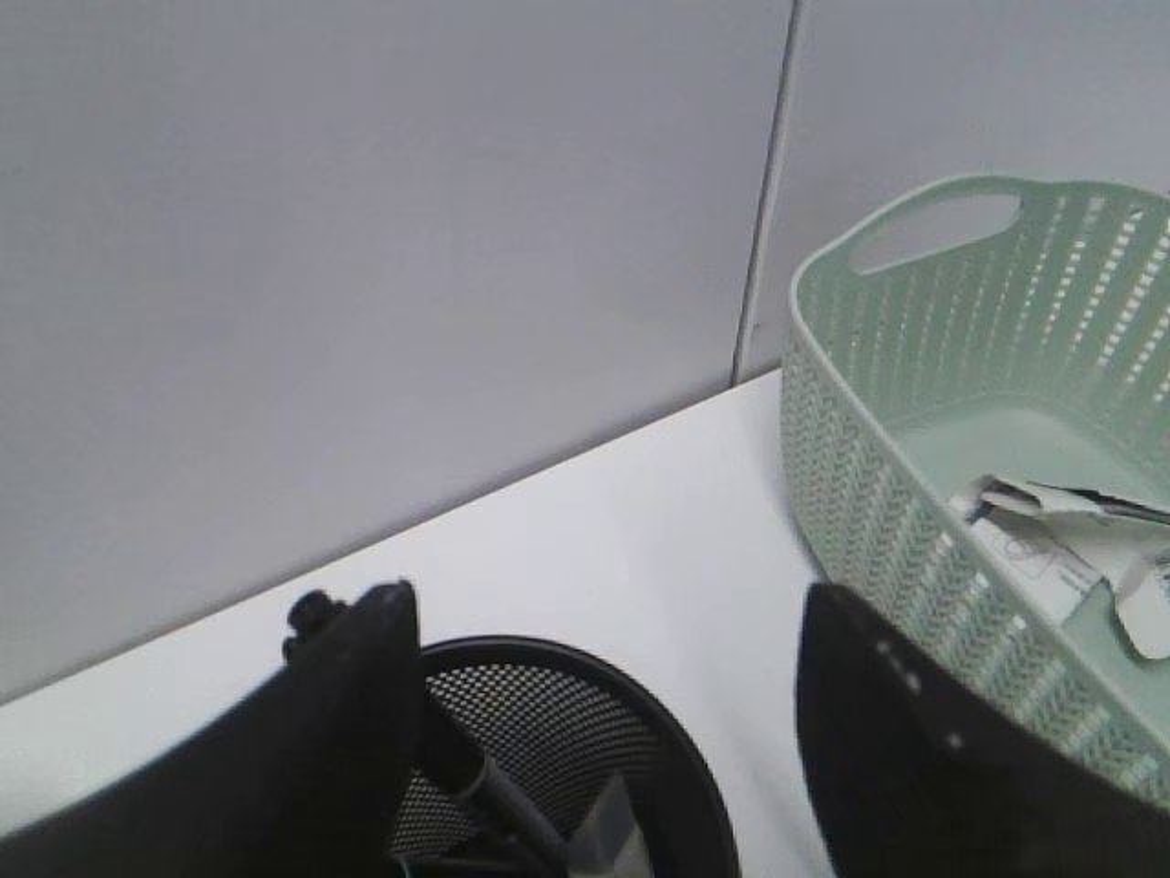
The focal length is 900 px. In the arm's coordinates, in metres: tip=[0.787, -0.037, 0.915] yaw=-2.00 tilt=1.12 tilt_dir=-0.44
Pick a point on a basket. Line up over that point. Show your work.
Basket: at (1006, 352)
Going straight down, the gripper lands at: (597, 814)
Gap right in the picture: about 0.153 m
Gap up in the picture: about 0.188 m
Picture right, in the arm's axes = (cos(yaw), sin(yaw)) = (cos(-2.00), sin(-2.00)) = (-0.416, -0.909)
Picture up, in the arm's axes = (-sin(yaw), cos(yaw)) = (0.909, -0.416)
Move = gap right * picture right + gap up * picture up = 0.153 * (-0.416, -0.909) + 0.188 * (0.909, -0.416) = (0.107, -0.217) m
New position = tip + move = (0.787, -0.037) + (0.107, -0.217) = (0.894, -0.254) m
Distance to move = sqrt(0.107^2 + (-0.217)^2) = 0.242 m
Lined up to begin with (within 0.02 m)? 0.242 >= 0.02, so no
